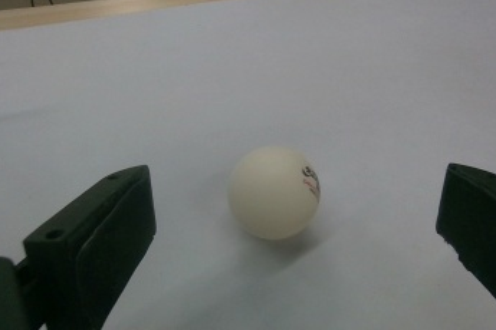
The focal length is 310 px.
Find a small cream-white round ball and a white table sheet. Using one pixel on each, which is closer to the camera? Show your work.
Small cream-white round ball: pixel (273, 192), depth ~ 11.9 cm
White table sheet: pixel (361, 78), depth ~ 24.6 cm
Depths: 11.9 < 24.6
Closer to the camera: small cream-white round ball
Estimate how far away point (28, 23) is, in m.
0.294
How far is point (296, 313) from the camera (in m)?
0.123
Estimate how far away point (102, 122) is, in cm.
18.7
